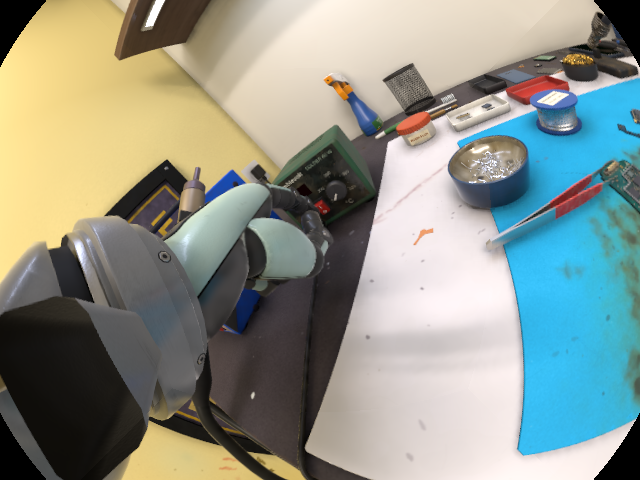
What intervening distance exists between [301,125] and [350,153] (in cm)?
43.0

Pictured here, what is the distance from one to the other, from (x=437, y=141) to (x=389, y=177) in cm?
8.2

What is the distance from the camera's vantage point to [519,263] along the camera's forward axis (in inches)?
3.15

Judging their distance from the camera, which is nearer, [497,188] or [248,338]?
[497,188]

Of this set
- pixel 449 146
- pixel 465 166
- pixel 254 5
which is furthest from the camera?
pixel 254 5

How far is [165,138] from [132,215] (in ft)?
0.774

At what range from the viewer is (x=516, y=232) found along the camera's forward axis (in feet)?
0.283

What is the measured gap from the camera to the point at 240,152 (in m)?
0.615

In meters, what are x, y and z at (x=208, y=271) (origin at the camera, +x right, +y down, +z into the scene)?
(-0.034, 0.010, 0.061)

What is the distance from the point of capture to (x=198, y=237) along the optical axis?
0.066 metres

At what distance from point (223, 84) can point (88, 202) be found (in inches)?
20.48

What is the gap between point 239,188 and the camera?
110mm

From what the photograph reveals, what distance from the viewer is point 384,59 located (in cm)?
37.8

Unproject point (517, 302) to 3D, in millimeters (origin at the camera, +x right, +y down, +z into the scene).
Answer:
(93, 29, 71)

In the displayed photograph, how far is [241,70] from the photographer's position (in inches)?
19.00

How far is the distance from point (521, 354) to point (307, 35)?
2.139 ft

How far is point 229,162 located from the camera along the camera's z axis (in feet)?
1.895

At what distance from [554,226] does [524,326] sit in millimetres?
62

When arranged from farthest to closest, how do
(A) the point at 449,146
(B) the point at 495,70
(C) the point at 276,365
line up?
(B) the point at 495,70 > (A) the point at 449,146 > (C) the point at 276,365

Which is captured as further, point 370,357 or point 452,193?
point 452,193

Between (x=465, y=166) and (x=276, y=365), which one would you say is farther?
(x=276, y=365)

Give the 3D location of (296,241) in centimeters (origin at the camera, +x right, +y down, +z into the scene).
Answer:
(-1.1, 0.1, 10.2)

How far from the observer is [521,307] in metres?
0.067
